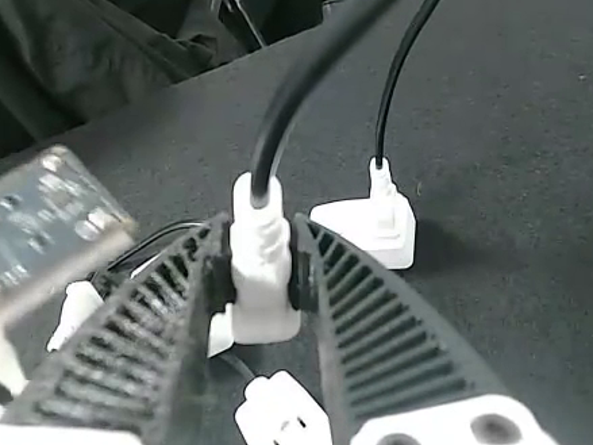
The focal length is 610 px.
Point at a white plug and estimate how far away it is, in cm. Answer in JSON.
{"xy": [377, 223], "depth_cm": 26.9}
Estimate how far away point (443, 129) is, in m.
0.322
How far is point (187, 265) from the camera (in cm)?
11.6
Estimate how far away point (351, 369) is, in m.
0.091
